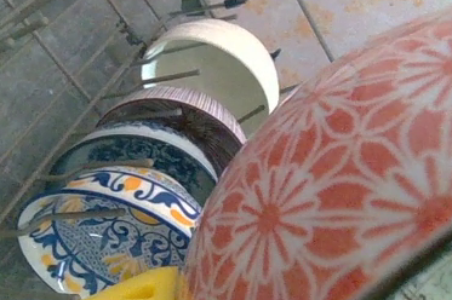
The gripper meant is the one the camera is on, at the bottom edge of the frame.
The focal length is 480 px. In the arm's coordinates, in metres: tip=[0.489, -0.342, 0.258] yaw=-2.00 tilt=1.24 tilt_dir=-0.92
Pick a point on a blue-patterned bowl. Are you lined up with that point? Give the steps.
Blue-patterned bowl: pixel (139, 230)
Where the gripper would land if lowered straight down: left of the picture
Gap right in the picture ~ 0.134 m
Gap up in the picture ~ 0.071 m
Picture right, in the arm's axes = (cos(yaw), sin(yaw)) = (cos(-2.00), sin(-2.00)) = (-0.416, -0.909)
Picture up, in the arm's axes = (-sin(yaw), cos(yaw)) = (0.909, -0.416)
Move = gap right * picture right + gap up * picture up = 0.134 * (-0.416, -0.909) + 0.071 * (0.909, -0.416) = (0.009, -0.151) m
Goal = tip + move = (0.489, -0.342) + (0.009, -0.151) = (0.498, -0.493) m
Length of the move = sqrt(0.009**2 + (-0.151)**2) = 0.151 m
Lined up (within 0.02 m)? 0.151 >= 0.02, so no
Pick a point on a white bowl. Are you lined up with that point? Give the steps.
White bowl: pixel (239, 76)
Where the gripper would land if lowered straight down: left of the picture
Gap right in the picture ~ 0.172 m
Gap up in the picture ~ 0.188 m
Picture right, in the arm's axes = (cos(yaw), sin(yaw)) = (cos(-2.00), sin(-2.00)) = (-0.416, -0.909)
Picture up, in the arm's axes = (-sin(yaw), cos(yaw)) = (0.909, -0.416)
Move = gap right * picture right + gap up * picture up = 0.172 * (-0.416, -0.909) + 0.188 * (0.909, -0.416) = (0.099, -0.235) m
Goal = tip + move = (0.489, -0.342) + (0.099, -0.235) = (0.588, -0.577) m
Length of the move = sqrt(0.099**2 + (-0.235)**2) = 0.255 m
Lined up (within 0.02 m)? 0.255 >= 0.02, so no
